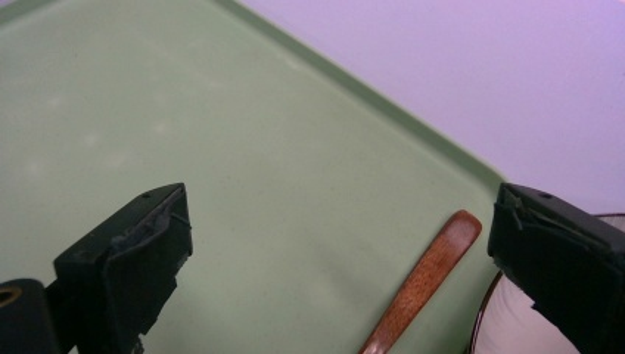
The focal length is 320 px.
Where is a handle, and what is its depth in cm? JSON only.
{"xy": [425, 282], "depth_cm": 15.6}
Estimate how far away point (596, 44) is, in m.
0.249
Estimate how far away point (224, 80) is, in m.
0.222
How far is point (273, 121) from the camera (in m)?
0.206
